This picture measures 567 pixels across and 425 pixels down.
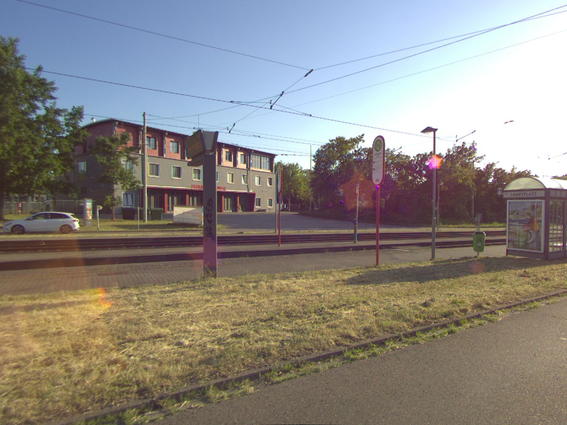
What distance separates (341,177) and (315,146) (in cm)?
674

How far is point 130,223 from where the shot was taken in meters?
33.2

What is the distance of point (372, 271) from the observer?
8791 mm

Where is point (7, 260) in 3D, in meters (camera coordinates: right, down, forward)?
(-8.06, 1.36, 10.66)

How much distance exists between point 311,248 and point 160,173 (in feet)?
140

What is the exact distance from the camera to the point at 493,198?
73.5 meters

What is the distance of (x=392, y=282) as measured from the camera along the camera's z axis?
288 inches

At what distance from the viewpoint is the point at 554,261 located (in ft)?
34.8

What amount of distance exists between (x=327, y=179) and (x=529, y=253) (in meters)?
49.5

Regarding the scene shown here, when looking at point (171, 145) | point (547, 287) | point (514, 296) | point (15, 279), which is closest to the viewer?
point (514, 296)

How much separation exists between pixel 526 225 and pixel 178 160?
166 feet

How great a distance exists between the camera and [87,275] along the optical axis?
27.6ft

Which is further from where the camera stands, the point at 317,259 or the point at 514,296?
the point at 317,259

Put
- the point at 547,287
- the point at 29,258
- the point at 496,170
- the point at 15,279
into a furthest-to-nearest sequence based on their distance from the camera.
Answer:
the point at 496,170 > the point at 29,258 > the point at 15,279 > the point at 547,287

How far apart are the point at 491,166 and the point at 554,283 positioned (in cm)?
6930

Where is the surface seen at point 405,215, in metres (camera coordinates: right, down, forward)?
(18.93, 0.42, 53.11)

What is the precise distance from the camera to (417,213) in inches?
2125

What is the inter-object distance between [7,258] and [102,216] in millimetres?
31233

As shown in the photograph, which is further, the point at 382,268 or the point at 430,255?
the point at 430,255

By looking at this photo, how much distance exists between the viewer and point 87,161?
163 feet

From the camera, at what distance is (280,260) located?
1096cm

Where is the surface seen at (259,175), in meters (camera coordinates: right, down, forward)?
(-4.95, -7.42, 72.27)

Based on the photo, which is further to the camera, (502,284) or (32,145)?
(32,145)
